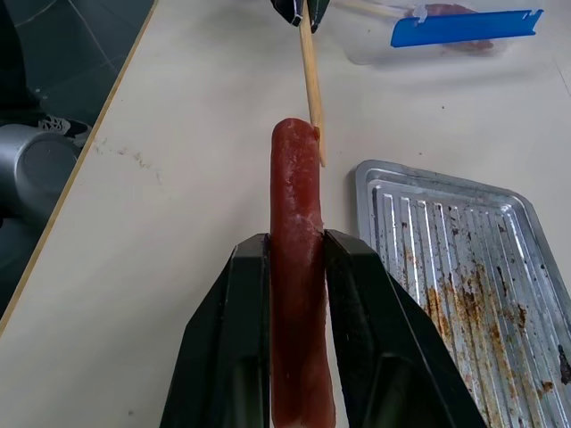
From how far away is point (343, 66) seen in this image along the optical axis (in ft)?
0.988

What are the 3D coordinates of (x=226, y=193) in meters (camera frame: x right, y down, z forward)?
(-0.035, -0.013, 0.221)

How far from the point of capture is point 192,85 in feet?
0.864

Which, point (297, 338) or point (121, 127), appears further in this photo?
point (121, 127)

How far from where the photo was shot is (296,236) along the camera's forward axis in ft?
0.311

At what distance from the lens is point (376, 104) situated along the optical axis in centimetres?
28.4

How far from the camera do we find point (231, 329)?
0.062 m

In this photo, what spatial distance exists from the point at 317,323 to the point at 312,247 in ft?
0.065

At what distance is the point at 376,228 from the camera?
8.72 inches

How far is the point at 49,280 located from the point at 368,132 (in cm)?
22.6

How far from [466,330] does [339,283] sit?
16.2cm

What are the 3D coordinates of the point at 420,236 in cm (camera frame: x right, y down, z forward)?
(8.9, 1.5, 22.6)

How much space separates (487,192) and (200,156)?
0.664ft

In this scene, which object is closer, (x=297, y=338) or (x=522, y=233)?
(x=297, y=338)

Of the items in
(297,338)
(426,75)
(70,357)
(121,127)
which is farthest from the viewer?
(426,75)

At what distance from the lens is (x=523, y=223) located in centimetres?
24.3

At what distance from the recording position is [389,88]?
29.7 centimetres

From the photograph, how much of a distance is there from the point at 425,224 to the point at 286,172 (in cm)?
16.1

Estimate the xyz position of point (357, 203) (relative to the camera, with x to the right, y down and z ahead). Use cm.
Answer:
(4.8, -0.6, 22.5)

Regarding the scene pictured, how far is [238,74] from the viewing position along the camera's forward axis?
27.6 centimetres

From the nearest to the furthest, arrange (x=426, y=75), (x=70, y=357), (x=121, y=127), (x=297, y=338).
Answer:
(x=297, y=338) → (x=70, y=357) → (x=121, y=127) → (x=426, y=75)

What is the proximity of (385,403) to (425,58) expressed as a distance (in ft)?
1.111
